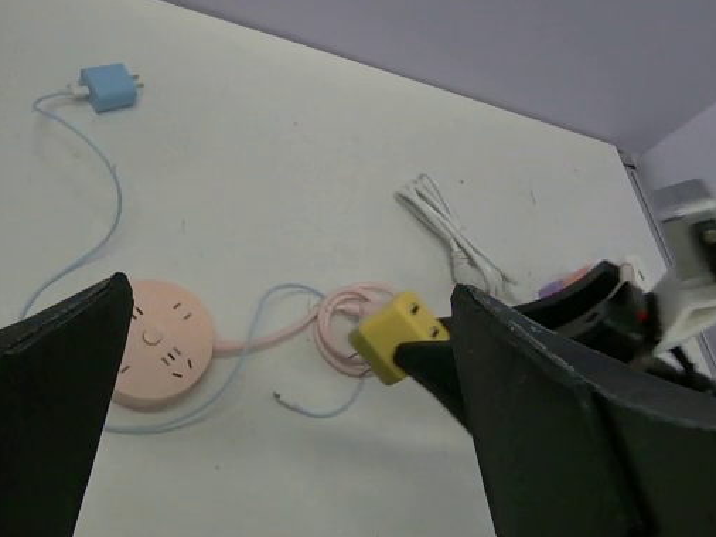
With x increasing rightward, is the step dx from the round pink socket at 167,354 to the image centre positive?
yes
If the round pink socket at 167,354 were slid straight toward the yellow plug at 403,322, would it move right or left across the image?
right
